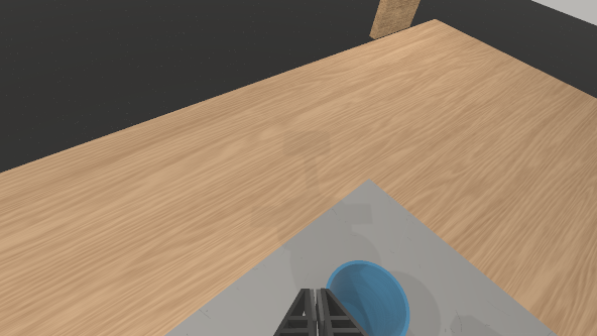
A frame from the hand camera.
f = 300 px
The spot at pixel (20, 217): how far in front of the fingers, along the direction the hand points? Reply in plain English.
Only counting the approach direction, the spot at pixel (20, 217) is forward of the fingertip plane by 213 mm.
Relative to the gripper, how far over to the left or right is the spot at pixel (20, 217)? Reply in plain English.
Measured left/right from the fingertips, the spot at pixel (20, 217) sits 319 mm left.
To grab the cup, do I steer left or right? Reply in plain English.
Horizontally, the cup is offset from the gripper to the right.
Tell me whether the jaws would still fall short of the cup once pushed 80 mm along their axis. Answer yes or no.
Yes
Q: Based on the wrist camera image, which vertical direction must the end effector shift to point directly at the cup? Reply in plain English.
In this camera frame, the fingers aim at the cup once they move down.
